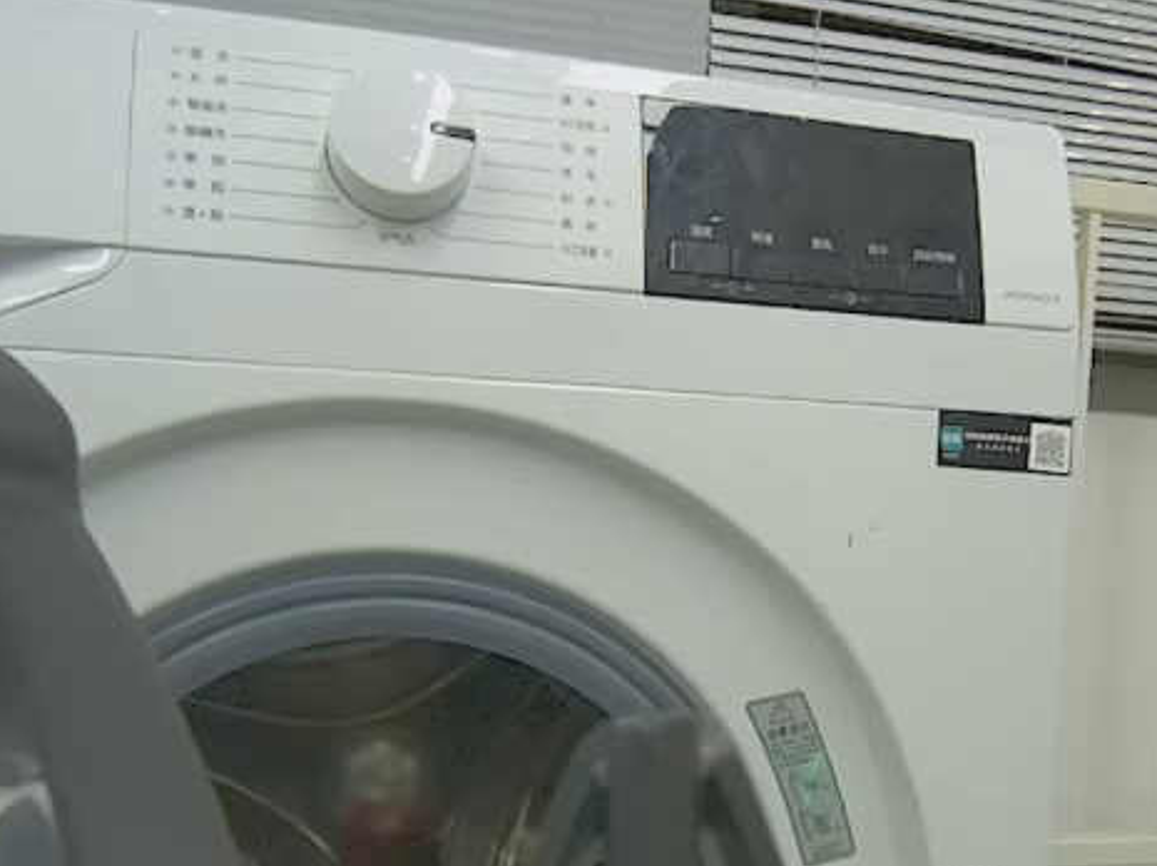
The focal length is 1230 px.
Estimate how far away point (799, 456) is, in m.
0.486
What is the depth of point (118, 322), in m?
0.429
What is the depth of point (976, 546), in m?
0.511
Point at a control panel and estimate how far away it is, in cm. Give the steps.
Location: (814, 205)
Edge pixels: (806, 310), (823, 119)
Apparent size = √((823 - 806)² + (310 - 119)²) = 192 px
Real size ≈ 8.1 cm
Distance = focal length × real size / apparent size = 1230 × 8.1 / 192 = 51.9 cm
